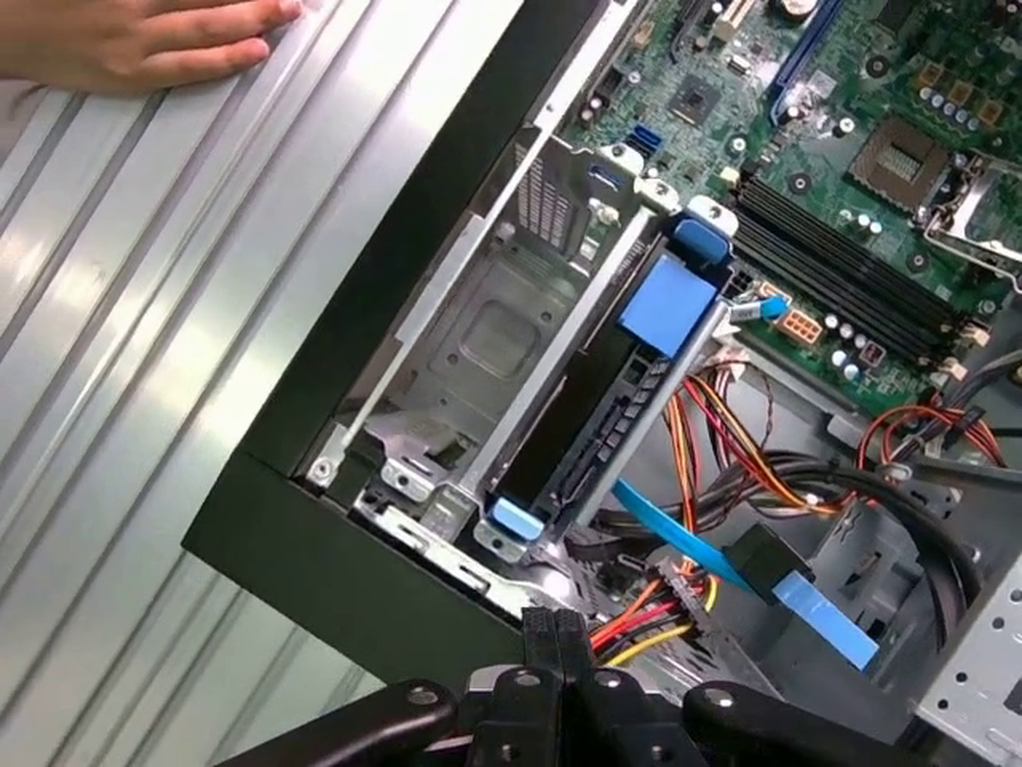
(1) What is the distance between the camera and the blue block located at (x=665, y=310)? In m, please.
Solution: 0.201
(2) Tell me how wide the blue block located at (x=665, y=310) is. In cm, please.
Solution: 2.1
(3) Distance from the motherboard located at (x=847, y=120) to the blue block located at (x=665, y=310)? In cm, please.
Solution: 22.3
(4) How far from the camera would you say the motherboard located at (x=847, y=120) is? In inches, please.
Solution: 13.2
